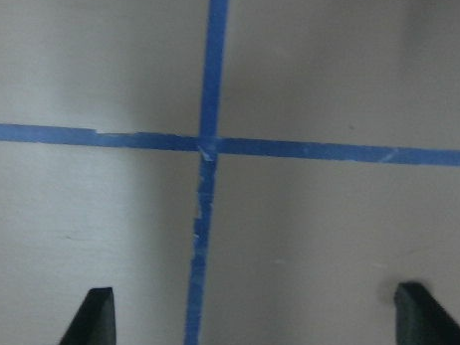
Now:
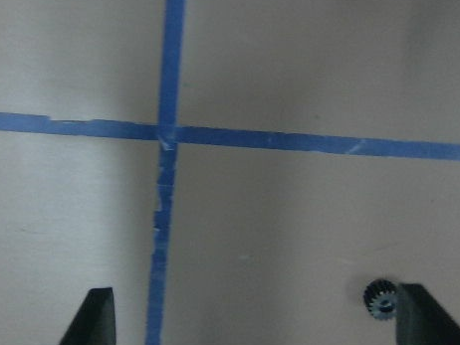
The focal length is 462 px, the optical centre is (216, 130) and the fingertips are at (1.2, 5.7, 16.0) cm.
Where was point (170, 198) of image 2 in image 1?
[210, 206]
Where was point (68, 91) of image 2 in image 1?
[114, 106]
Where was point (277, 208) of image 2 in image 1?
[312, 214]
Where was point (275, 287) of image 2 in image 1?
[309, 290]
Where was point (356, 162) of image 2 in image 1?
[388, 170]
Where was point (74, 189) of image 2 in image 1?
[119, 198]
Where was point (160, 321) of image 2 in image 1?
[198, 323]
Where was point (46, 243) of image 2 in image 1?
[90, 249]
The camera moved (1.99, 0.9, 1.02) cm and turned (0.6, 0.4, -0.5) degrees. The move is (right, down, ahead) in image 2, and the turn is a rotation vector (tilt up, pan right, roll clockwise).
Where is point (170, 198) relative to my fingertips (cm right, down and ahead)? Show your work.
In image 1: (210, 206)
Lens distortion: small
With the camera's turn undone = (210, 206) rotated by (-0.6, -0.4, 0.5) degrees = (206, 211)
Parallax in x = 206 - 170 = 36 px
Pixels from centre = 206 - 216 = -10 px
Depth = (focal length · move right - pixels from centre · move ahead) / parallax = (462 · 1.99 - (-10) · 1.02) / 36 = (919.38 - (-10.2)) / 36 = 929.58 / 36 = 25.8 cm
Right of the camera = (x - centre x) · depth / focal length = (170 - 216) · 25.8 / 462 = -2.6 cm
Down from the camera = (y - centre y) · depth / focal length = (198 - 130) · 25.8 / 462 = 3.8 cm
From the fingertips = (right, down, depth) - fingertips = (-2.6, 3.8, 25.8) - (1.2, 5.7, 16.0) = (-3.8, -1.9, 9.8) cm
Between the fingers? no
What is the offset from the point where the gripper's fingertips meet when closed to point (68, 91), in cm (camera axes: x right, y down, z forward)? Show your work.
In image 1: (114, 106)
Lens distortion: small
With the camera's turn undone = (114, 106) rotated by (-0.6, -0.4, 0.5) degrees = (111, 110)
Parallax in x = 111 - 68 = 43 px
Pixels from centre = 111 - 216 = -105 px
Depth = (focal length · move right - pixels from centre · move ahead) / parallax = (462 · 1.99 - (-105) · 1.02) / 43 = (919.38 - (-107.1)) / 43 = 1026.48 / 43 = 23.9 cm
Right of the camera = (x - centre x) · depth / focal length = (68 - 216) · 23.9 / 462 = -7.7 cm
Down from the camera = (y - centre y) · depth / focal length = (91 - 130) · 23.9 / 462 = -2.0 cm
From the fingertips = (right, down, depth) - fingertips = (-7.7, -2.0, 23.9) - (1.2, 5.7, 16.0) = (-8.9, -7.7, 7.9) cm
Between the fingers? no
